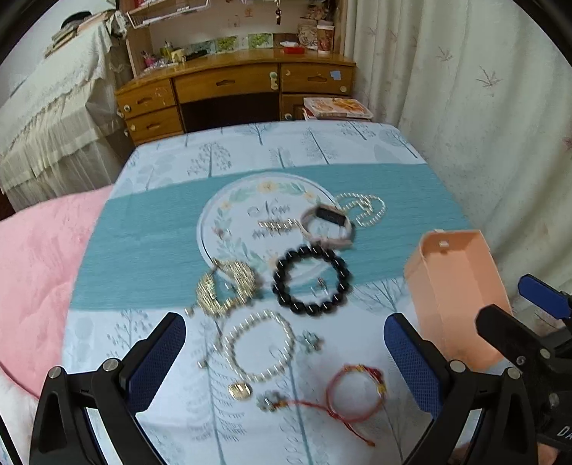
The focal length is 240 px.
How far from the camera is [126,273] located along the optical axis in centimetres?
26.9

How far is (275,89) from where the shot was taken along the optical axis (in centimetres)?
94.9

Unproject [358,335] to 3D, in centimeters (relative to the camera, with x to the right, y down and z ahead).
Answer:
(7.7, 10.9, 22.4)

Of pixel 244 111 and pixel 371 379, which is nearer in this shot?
pixel 371 379

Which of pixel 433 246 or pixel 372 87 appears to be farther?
pixel 372 87

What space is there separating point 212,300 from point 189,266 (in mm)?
60

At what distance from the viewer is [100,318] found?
0.739 ft

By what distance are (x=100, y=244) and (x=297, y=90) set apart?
1.014m

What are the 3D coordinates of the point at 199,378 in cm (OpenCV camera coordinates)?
(-8.9, 14.8, 19.5)

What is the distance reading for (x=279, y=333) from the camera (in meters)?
0.228

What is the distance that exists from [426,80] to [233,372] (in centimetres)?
77.5

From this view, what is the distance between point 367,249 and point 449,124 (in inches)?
15.33

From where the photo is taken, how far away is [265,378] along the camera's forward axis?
197mm

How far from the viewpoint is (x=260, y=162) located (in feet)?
1.344

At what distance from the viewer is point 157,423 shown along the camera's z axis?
0.156m

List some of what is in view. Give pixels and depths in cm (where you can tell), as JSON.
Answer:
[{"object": "gold pendant", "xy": [240, 391], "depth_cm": 18.8}, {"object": "black bead bracelet", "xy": [310, 280]}, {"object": "pink blanket", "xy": [24, 276]}, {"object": "pearl bracelet", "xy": [260, 346]}, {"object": "empty peach tray", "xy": [455, 295], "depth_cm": 24.2}, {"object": "red string bracelet", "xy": [355, 394]}]

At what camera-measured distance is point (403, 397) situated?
176 mm
